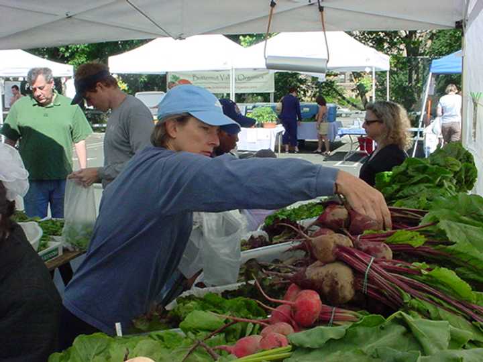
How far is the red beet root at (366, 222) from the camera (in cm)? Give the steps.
Opposite edges: (348, 228), (381, 228)
Actual size ≈ 12.2 cm
Size in pixels = 381 − 348 = 33 px
Focal length ≈ 550 px
Depth = focal length × actual size / size in pixels = 550 × 12.2 / 33 = 203.3 cm
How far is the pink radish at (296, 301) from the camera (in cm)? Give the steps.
Opposite edges: (256, 284), (322, 305)
Actual size ≈ 19.7 cm
Size in pixels = √((322 − 256)² + (305 − 284)²) = 69 px
Depth = focal length × actual size / size in pixels = 550 × 19.7 / 69 = 157.0 cm
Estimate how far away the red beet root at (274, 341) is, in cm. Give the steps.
Opposite edges: (259, 345), (288, 340)
Actual size ≈ 7.3 cm
Size in pixels = √((288 − 259)² + (345 − 340)²) = 29 px
Depth = focal length × actual size / size in pixels = 550 × 7.3 / 29 = 138.4 cm
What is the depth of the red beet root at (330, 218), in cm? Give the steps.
Opposite edges: (315, 221), (348, 221)
Actual size ≈ 13.0 cm
Size in pixels = 348 − 315 = 33 px
Depth = focal length × actual size / size in pixels = 550 × 13.0 / 33 = 216.7 cm
